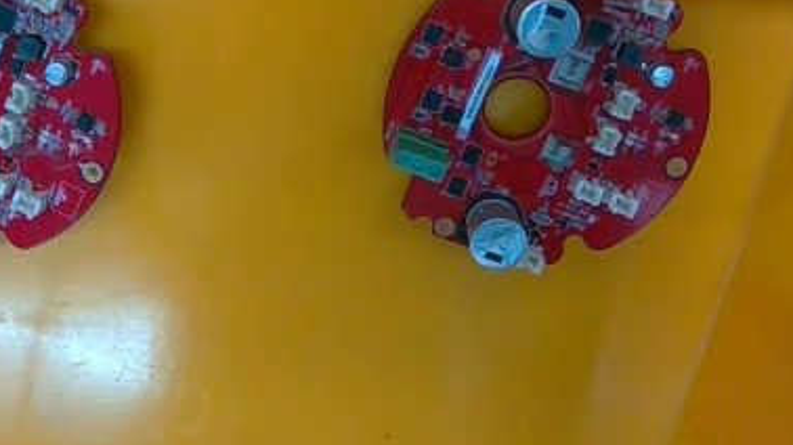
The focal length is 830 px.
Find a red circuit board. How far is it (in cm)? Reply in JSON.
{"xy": [619, 47], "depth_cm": 22.8}
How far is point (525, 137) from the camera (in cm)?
24.0
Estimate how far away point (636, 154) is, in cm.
23.7
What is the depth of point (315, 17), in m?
0.232
